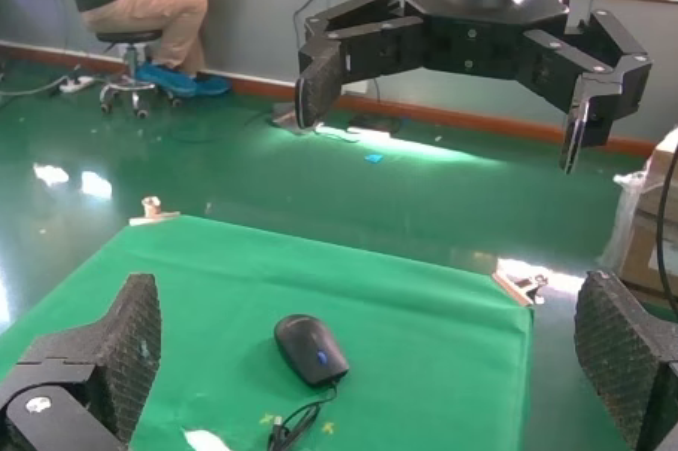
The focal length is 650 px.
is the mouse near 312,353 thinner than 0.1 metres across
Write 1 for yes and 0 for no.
1
